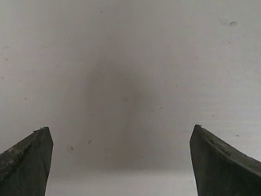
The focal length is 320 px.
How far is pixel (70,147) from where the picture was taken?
7.5 inches.

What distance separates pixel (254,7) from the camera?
Somewhere near 7.8 inches.

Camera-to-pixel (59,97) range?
Roughly 7.6 inches from the viewpoint.

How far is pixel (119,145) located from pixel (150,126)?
Best guess: 0.9 inches.

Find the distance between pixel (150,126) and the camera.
Depth: 7.5 inches.

